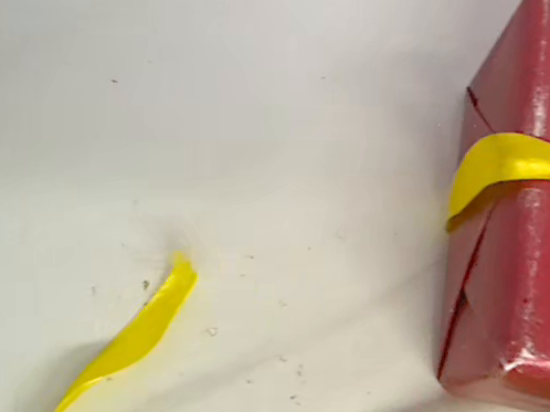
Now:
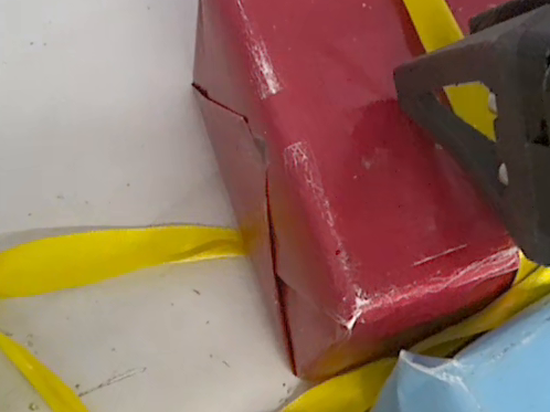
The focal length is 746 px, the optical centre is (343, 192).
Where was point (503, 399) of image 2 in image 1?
out of view
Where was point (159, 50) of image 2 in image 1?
[435, 99]
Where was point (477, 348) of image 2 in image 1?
out of view
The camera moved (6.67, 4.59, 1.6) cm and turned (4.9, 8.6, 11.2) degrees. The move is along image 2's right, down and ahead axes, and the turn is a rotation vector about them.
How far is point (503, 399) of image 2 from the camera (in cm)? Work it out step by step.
Match in image 1: out of view, so can't triangulate
Depth ≈ 21.5 cm
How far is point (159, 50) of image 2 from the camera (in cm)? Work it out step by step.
Match in image 1: (435, 99)
Lens distortion: small, but non-square pixels can throw off triangulation
Depth ≈ 33.0 cm
